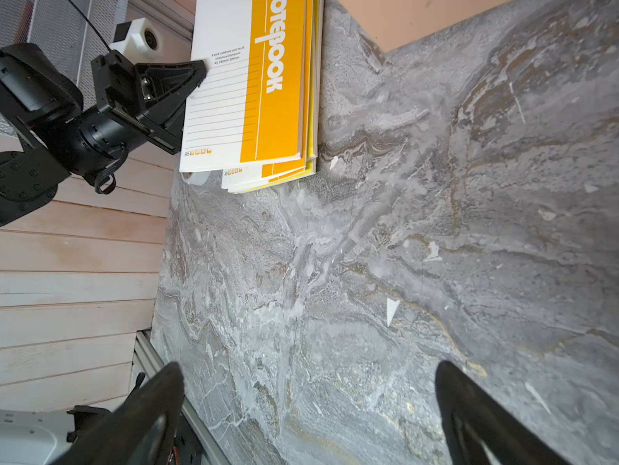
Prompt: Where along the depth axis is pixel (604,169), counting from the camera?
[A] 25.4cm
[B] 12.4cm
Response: B

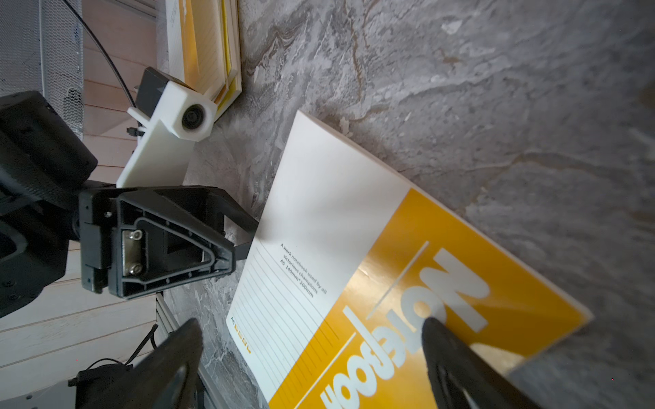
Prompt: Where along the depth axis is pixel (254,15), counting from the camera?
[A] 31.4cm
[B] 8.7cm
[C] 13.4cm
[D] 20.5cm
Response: D

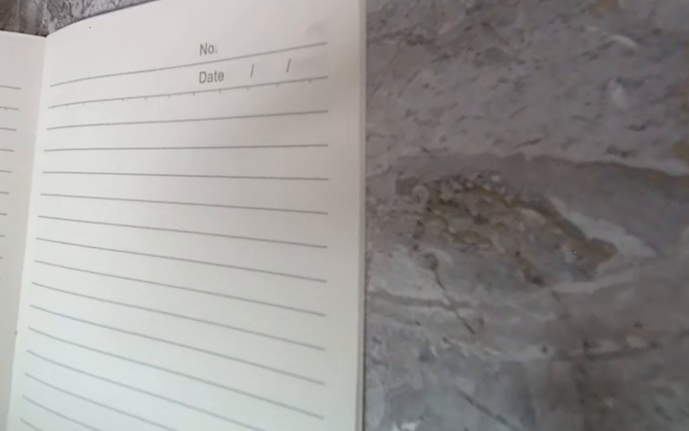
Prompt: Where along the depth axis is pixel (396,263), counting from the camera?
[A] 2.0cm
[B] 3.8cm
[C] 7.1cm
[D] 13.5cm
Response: D

